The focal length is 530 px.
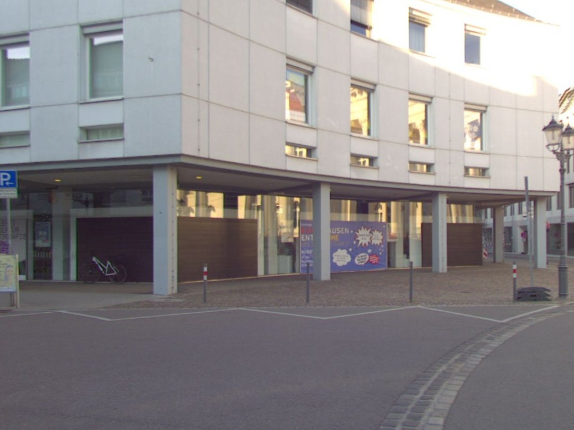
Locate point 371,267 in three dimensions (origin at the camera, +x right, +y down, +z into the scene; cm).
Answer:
(393, 234, 2401)

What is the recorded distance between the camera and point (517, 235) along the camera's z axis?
195ft

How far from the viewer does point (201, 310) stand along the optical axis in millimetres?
12262

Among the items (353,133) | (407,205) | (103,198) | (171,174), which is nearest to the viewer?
(171,174)

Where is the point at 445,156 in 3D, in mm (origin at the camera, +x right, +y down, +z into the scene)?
(6810, -2465, 22284)

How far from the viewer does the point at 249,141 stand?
16.3 meters

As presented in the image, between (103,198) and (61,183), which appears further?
(103,198)

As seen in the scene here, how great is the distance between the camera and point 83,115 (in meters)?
15.5

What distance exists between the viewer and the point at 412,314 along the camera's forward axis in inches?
419

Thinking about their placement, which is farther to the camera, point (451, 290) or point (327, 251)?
point (327, 251)

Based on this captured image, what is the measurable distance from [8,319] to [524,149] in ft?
70.8

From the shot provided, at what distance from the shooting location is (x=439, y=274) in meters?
22.5

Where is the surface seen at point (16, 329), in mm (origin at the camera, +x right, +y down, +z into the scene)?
(-4551, 1907, 9465)

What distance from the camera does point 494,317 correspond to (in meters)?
9.83

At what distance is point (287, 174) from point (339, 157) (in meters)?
2.61

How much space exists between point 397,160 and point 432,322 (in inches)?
488

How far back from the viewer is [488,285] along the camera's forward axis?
17.9m

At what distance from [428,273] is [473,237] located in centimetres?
406

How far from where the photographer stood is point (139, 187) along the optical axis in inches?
768

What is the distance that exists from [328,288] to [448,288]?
4.00 m

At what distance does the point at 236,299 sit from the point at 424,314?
5552 mm

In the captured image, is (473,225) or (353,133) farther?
(473,225)

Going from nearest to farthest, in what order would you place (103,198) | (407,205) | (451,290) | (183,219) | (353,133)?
(451,290) < (183,219) < (353,133) < (103,198) < (407,205)
